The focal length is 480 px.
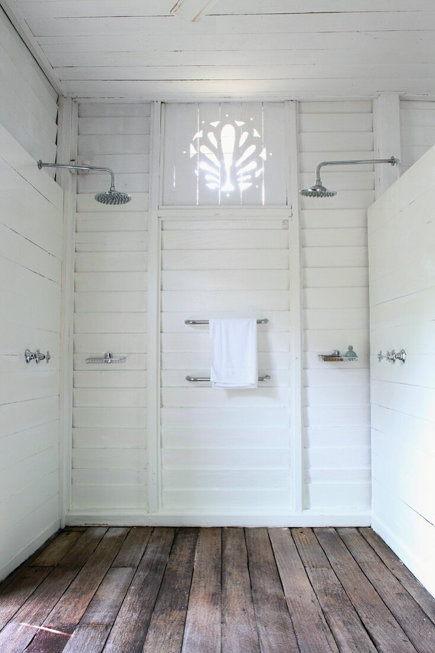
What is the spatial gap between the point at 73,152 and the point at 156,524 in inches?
87.3

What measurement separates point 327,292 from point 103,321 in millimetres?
1323

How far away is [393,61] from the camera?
99.5 inches

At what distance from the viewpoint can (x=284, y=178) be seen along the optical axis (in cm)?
287

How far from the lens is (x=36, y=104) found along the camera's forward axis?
2.54 meters

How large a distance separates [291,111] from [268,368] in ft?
5.04

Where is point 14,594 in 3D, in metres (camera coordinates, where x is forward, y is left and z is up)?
(1.95, 0.82, -1.08)

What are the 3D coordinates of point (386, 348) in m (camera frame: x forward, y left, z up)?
(2.52, -0.88, -0.12)

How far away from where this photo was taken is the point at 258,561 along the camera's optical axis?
89.7 inches

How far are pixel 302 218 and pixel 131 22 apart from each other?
133 centimetres

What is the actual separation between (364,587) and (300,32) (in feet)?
8.23

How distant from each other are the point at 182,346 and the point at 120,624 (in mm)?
1455

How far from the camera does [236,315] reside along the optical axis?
282 centimetres

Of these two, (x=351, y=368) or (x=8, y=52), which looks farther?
(x=351, y=368)

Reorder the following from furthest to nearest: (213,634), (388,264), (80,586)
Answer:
1. (388,264)
2. (80,586)
3. (213,634)

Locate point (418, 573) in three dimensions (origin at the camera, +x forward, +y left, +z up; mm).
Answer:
(2090, -869, -1066)

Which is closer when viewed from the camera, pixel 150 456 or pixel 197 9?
pixel 197 9

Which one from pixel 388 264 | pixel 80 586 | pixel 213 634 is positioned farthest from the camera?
pixel 388 264

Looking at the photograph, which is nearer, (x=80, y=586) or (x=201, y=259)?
(x=80, y=586)

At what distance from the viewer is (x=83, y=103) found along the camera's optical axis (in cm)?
292

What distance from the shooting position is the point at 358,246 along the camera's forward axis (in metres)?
2.84

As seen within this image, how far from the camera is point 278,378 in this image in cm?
280

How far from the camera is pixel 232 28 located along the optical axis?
2.27m
